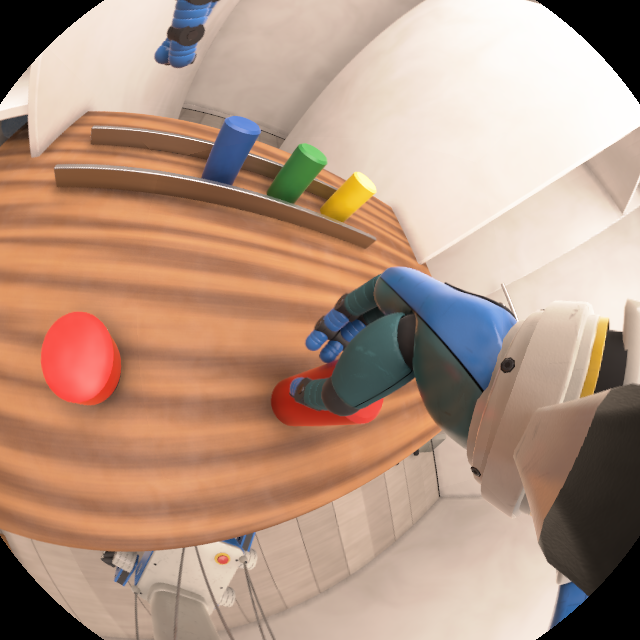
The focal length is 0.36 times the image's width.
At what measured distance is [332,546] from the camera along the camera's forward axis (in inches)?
32.55

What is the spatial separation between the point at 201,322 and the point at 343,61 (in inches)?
112.92

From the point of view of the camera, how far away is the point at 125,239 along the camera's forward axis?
190 mm

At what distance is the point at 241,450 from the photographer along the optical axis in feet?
0.638

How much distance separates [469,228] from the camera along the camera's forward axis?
20.12 inches

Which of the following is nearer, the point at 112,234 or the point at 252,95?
the point at 112,234

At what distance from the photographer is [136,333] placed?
0.572ft

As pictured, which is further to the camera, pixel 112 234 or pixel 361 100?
pixel 361 100

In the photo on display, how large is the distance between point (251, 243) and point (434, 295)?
0.912 ft

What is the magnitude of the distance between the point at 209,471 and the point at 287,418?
9.6 cm

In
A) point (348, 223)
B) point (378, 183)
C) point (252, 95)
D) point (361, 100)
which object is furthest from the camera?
point (252, 95)

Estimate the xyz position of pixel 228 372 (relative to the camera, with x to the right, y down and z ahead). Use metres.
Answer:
(-0.093, 0.053, 0.220)

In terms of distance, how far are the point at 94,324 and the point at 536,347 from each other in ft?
0.733

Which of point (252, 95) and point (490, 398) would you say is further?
point (252, 95)

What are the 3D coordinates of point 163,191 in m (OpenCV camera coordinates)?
(-0.212, -0.174, 0.231)

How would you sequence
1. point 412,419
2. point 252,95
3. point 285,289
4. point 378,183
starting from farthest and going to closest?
point 252,95, point 378,183, point 412,419, point 285,289

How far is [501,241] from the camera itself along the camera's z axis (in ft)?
3.389

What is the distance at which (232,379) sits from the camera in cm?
22.0

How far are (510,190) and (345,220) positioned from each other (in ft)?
1.551

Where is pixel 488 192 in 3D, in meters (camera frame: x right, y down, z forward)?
(0.461, -0.349, 0.451)

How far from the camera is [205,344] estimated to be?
0.708ft

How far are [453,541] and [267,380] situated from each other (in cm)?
169.2

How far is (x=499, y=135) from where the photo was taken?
1.245 feet
